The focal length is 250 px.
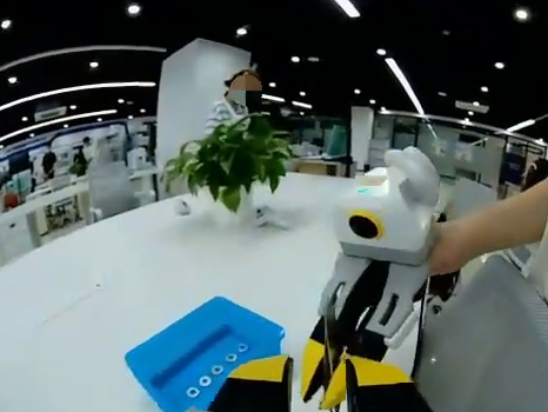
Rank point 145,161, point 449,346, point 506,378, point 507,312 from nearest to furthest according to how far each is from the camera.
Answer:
point 506,378
point 507,312
point 449,346
point 145,161

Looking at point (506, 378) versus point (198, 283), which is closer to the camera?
point (506, 378)

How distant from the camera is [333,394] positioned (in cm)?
12.7

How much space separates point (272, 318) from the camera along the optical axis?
35.6 centimetres

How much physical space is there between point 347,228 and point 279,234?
0.523 metres

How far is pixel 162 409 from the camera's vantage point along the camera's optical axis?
0.156m

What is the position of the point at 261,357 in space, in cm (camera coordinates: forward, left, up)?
(27.6, 2.3, -19.0)

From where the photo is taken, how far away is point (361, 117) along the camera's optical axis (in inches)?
209.86

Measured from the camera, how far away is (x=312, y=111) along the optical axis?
17.072ft

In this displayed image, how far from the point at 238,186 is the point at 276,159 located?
13.7 centimetres

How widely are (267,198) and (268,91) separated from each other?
4583 mm

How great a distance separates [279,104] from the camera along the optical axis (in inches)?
202.82

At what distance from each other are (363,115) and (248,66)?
10.532ft

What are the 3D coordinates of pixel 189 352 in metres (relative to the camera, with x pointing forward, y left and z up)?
(0.275, 0.121, -0.185)

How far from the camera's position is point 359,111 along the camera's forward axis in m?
5.347

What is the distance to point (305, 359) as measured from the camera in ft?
0.523

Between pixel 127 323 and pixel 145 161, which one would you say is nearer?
pixel 127 323

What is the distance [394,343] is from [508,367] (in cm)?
15.1

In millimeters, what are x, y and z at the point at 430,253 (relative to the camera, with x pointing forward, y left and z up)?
(171, -127, -37)

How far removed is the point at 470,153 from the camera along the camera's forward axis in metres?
3.876

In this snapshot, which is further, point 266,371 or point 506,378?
point 506,378

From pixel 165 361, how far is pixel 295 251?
0.400m

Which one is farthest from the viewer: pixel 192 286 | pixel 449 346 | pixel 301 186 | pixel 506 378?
pixel 301 186
